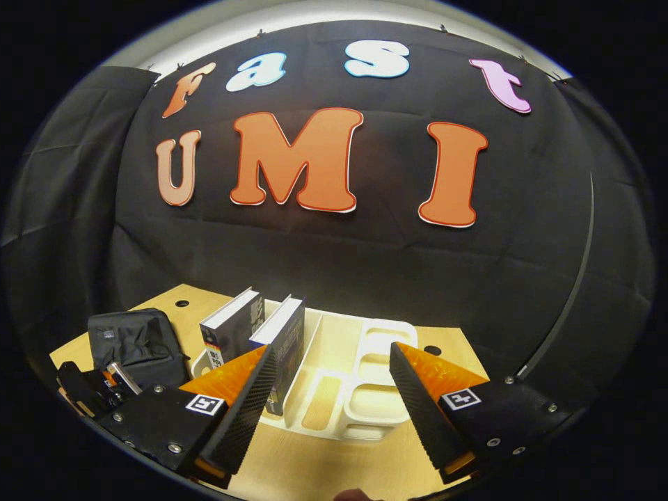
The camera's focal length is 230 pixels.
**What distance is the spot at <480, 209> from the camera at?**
~17.7 inches

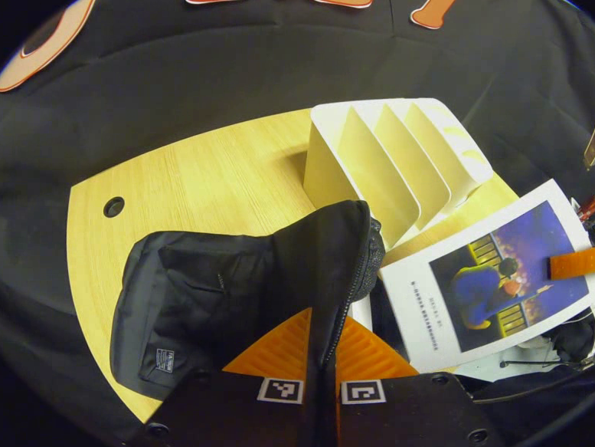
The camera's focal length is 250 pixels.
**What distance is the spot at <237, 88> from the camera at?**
~17.3 inches

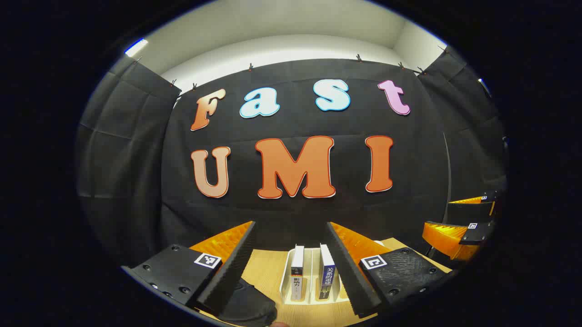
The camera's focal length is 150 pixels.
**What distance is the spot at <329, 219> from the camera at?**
~25.3 inches

